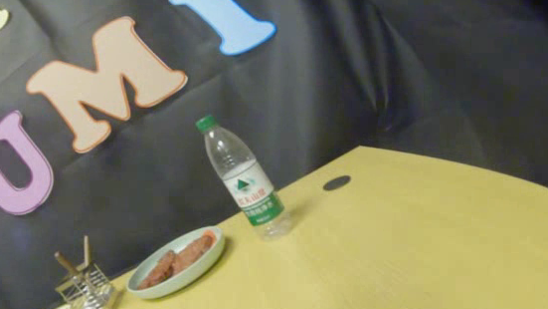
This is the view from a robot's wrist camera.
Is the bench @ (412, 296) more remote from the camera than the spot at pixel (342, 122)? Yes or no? No.
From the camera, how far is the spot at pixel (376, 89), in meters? 0.806
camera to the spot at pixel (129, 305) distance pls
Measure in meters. 0.479
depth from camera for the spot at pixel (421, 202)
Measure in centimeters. 42.9
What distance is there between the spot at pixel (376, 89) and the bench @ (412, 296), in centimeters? 65.5
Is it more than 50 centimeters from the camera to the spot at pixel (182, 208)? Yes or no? Yes.
